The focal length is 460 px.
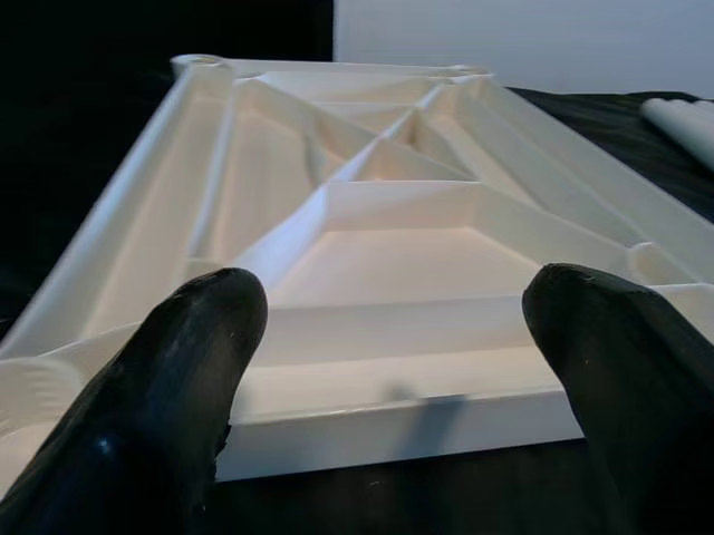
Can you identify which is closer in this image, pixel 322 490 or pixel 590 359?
pixel 590 359

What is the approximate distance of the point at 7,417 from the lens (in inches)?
5.52

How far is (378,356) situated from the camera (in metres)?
0.205

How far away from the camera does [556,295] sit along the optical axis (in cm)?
9.2

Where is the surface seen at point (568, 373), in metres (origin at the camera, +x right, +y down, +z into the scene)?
(0.040, 0.021, 0.088)

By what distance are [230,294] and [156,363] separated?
0.026m

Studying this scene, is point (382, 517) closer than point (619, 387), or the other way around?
point (619, 387)

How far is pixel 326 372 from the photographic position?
19.4 centimetres

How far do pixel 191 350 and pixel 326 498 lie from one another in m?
0.118

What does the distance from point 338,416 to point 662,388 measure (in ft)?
0.328

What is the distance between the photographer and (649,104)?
0.567m

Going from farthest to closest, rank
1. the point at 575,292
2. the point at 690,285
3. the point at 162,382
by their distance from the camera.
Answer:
the point at 690,285 > the point at 575,292 > the point at 162,382

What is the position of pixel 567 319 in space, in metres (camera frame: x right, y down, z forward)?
(0.040, 0.010, 0.088)

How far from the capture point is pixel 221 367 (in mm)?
78

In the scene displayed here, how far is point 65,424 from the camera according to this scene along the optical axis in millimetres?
58

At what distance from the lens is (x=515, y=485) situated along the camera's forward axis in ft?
0.575

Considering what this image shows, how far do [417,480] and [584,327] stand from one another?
0.116m

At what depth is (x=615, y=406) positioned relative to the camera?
7.3 cm

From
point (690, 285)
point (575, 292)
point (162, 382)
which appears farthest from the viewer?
point (690, 285)

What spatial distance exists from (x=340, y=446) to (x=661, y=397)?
4.47 inches

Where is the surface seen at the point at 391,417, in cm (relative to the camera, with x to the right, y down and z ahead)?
(1.0, 5.0, 15.1)
